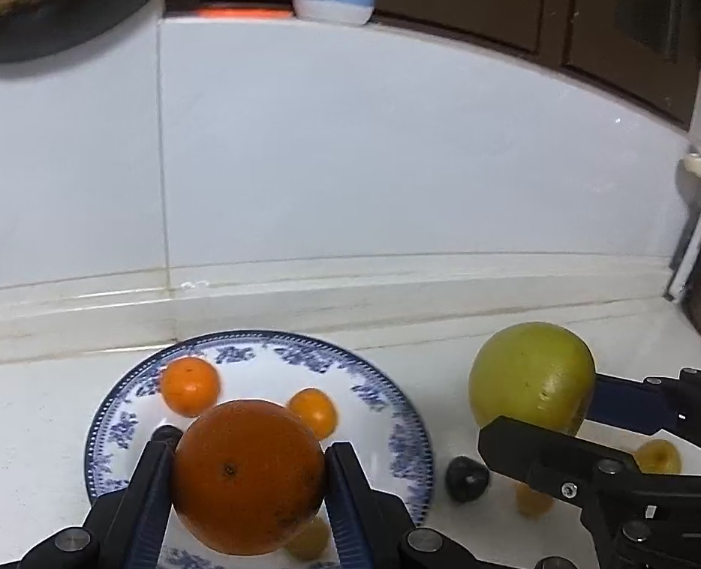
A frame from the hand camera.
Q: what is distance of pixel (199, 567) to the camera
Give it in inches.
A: 7.6
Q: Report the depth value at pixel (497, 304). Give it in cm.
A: 47.1
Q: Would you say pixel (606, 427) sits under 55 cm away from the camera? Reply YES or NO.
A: YES
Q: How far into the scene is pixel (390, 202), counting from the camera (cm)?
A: 37.8
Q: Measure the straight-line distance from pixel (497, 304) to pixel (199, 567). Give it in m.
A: 0.381
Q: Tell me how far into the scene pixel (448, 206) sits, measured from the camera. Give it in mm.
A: 403
